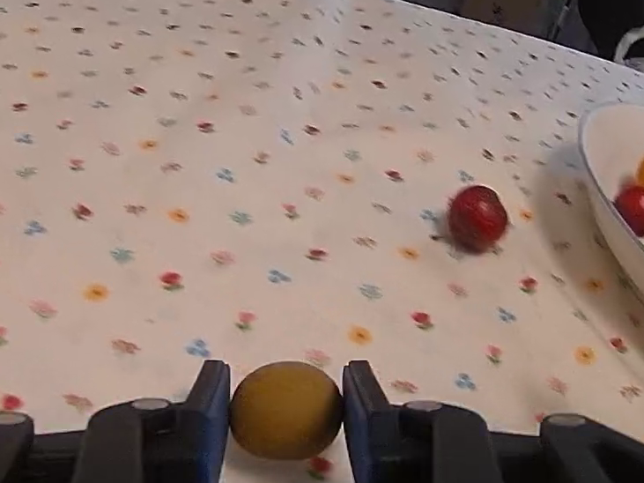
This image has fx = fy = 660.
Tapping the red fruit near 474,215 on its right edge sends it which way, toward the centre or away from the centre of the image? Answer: Toward the centre.
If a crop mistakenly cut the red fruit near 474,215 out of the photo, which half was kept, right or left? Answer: Left.
